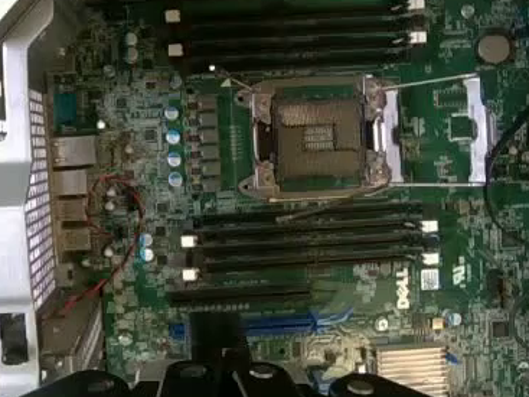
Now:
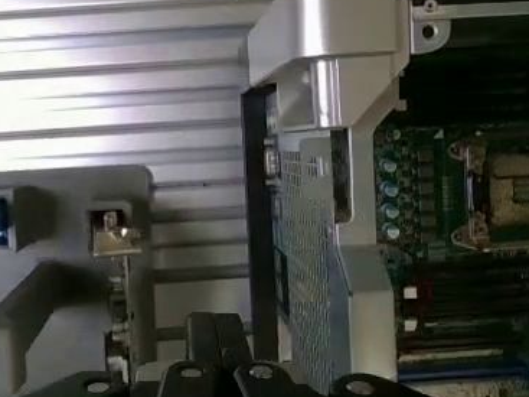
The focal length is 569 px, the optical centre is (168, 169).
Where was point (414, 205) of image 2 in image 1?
[200, 154]
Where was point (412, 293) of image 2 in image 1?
[190, 242]
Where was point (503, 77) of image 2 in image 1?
[290, 24]
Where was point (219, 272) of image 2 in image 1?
hidden
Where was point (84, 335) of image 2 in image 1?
out of view
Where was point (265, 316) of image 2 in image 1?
hidden
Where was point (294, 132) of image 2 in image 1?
hidden
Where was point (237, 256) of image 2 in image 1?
hidden
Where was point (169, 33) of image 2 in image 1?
out of view
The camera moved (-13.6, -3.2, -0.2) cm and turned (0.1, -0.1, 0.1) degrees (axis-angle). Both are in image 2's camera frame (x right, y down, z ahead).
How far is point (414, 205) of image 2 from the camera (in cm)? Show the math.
In image 1: (200, 154)
Lens distortion: small
With the camera's turn undone = (200, 154) rotated by (-0.1, 0.1, -0.1) degrees = (201, 155)
Disparity in x = 201 - 414 = -213 px
Pixels from centre = 201 - 168 = 33 px
Depth = (focal length * move right - pixels from centre * move ahead) / disparity = (569 * (-13.6) - 33 * (-0.2)) / (-213) = (-7738.4 - (-6.6)) / (-213) = -7731.8 / (-213) = 36.3 cm
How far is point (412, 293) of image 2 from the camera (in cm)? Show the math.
In image 1: (190, 242)
Lens distortion: small
With the camera's turn undone = (190, 242) rotated by (-0.1, 0.1, -0.1) degrees = (191, 243)
Disparity in x = 191 - 412 = -221 px
Pixels from centre = 191 - 168 = 23 px
Depth = (focal length * move right - pixels from centre * move ahead) / disparity = (569 * (-13.6) - 23 * (-0.2)) / (-221) = (-7738.4 - (-4.6)) / (-221) = -7733.8 / (-221) = 35.0 cm
